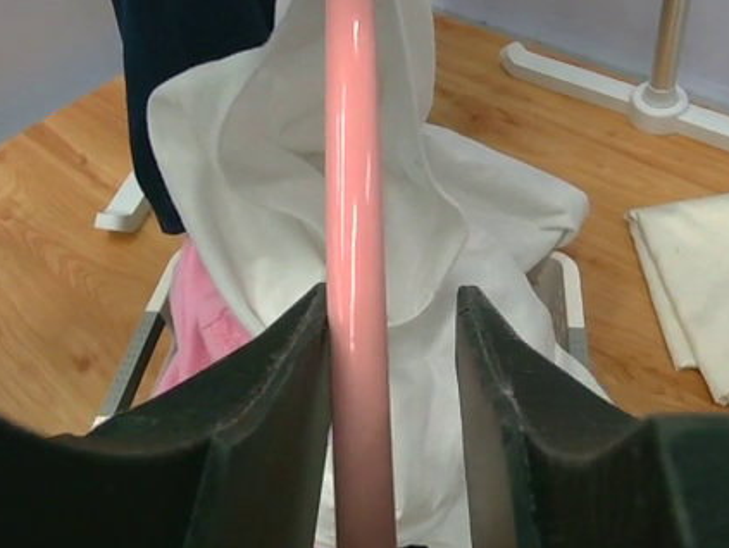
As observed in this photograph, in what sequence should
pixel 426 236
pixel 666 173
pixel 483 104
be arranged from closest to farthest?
pixel 426 236 → pixel 666 173 → pixel 483 104

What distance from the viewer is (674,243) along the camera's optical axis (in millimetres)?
539

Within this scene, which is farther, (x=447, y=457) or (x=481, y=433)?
(x=447, y=457)

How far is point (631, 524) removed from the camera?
3.6 centimetres

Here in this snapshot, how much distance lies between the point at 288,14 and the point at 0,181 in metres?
0.649

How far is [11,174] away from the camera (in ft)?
2.451

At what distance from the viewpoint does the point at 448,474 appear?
0.303m

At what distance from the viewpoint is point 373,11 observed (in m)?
0.144

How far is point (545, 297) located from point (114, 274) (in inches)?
15.12

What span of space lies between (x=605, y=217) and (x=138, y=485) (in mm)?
592

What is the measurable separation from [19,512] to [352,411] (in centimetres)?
8.6

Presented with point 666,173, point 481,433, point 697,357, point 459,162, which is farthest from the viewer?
point 666,173

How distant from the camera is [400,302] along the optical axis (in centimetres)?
28.8

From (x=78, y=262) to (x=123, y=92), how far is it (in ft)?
0.907

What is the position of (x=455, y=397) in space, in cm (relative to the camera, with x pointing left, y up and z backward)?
(-4.3, -5.8, -31.9)

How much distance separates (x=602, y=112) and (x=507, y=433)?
2.235 ft

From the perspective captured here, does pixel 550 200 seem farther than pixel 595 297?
No

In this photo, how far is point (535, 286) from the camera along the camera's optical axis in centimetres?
48.9

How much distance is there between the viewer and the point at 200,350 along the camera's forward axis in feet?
1.178

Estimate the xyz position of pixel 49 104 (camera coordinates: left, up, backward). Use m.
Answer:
(0.393, 0.213, -0.856)

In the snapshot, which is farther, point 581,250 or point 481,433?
point 581,250

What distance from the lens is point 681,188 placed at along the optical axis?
23.50 inches

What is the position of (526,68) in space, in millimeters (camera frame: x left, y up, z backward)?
(-182, 231, -725)
